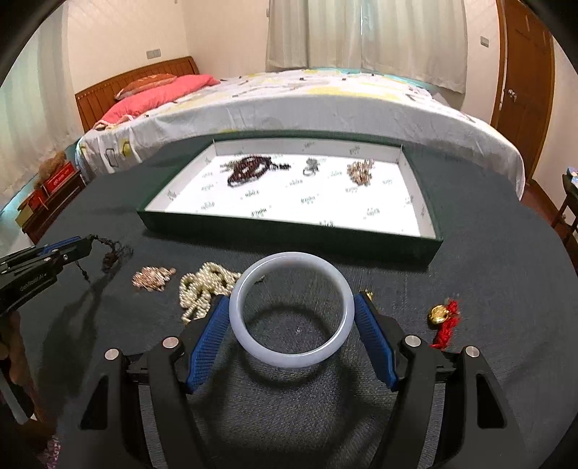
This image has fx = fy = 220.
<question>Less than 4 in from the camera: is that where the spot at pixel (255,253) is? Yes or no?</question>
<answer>no</answer>
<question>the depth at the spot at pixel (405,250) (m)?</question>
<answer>0.172</answer>
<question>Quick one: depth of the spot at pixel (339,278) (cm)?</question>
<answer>12.5</answer>
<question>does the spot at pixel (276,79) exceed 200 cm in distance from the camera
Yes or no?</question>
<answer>no</answer>
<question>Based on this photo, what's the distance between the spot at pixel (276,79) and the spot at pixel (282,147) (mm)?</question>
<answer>938</answer>
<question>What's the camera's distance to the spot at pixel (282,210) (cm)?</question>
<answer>24.7</answer>
